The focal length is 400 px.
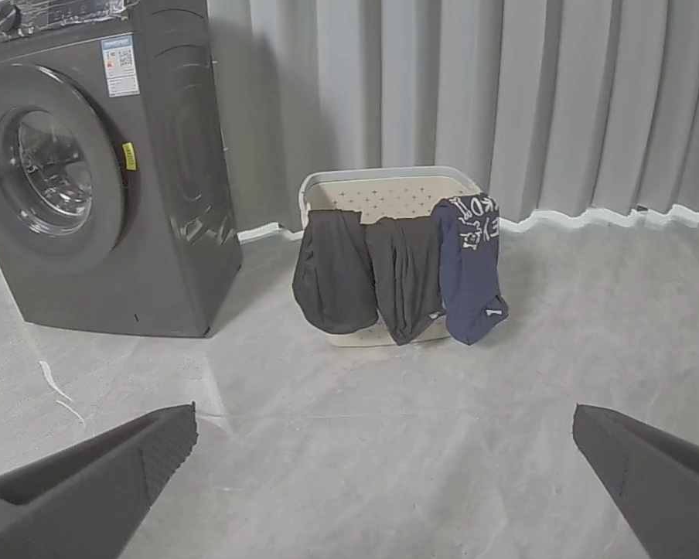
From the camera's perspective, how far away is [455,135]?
4.089 feet

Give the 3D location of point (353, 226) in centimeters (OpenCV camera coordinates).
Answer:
(0.8, -9.6, 74.4)

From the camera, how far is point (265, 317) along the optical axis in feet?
3.52

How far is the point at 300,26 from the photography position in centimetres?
106.6

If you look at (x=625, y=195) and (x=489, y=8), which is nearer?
(x=489, y=8)

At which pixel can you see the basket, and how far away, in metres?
(391, 197), 0.992 metres

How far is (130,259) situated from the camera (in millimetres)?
855

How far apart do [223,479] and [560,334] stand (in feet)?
2.64

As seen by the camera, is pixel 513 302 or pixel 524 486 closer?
pixel 524 486

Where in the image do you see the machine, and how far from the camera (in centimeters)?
(90,146), 68.0 centimeters

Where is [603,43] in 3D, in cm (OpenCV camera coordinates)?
(82.5, -73.7, 100.8)

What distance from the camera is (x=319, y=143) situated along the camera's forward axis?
1303mm

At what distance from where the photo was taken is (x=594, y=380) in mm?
794

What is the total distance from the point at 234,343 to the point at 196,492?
39.2cm

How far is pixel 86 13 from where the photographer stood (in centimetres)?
55.8

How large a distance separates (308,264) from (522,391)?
1.684 ft

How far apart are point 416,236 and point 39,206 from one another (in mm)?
912

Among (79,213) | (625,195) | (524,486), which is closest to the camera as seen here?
(524,486)

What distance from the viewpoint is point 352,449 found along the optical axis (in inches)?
28.81
